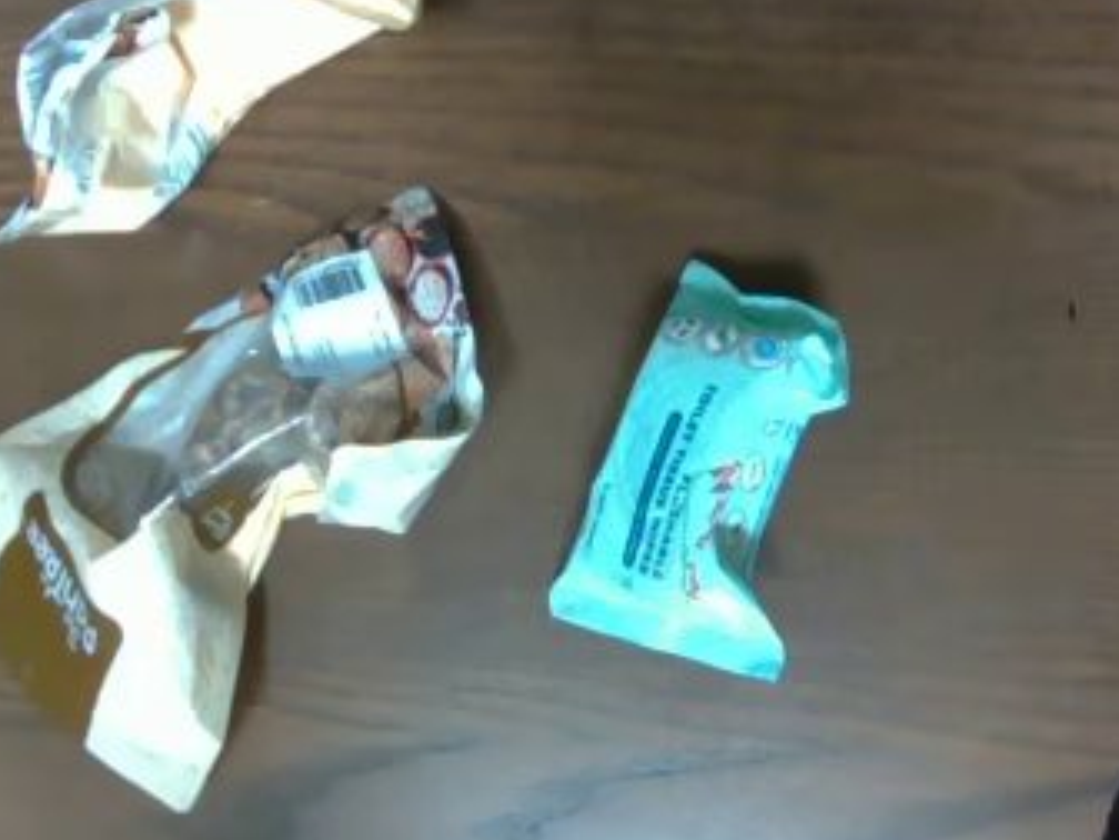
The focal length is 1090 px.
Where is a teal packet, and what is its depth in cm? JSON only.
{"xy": [704, 465], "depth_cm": 31.7}
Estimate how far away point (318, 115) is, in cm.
40.1
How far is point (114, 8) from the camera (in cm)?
34.8
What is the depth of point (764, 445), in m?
0.32
